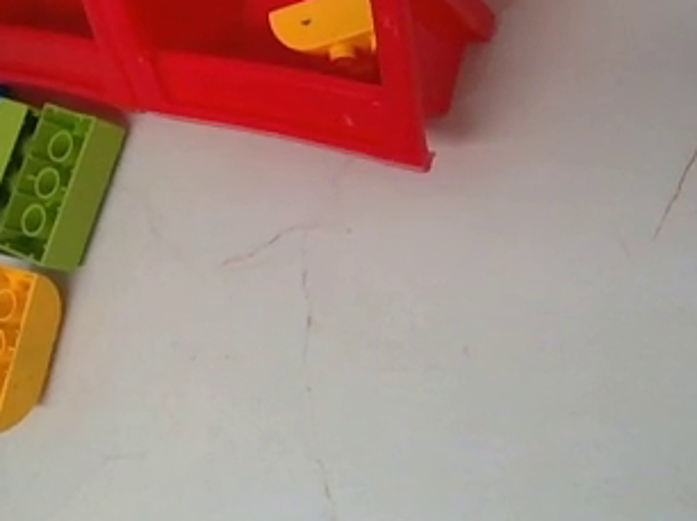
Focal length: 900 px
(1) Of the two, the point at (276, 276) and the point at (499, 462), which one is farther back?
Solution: point at (276, 276)
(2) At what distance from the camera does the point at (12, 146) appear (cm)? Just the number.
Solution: 36.6
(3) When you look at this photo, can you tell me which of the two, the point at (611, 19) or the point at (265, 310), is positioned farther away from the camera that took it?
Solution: point at (265, 310)
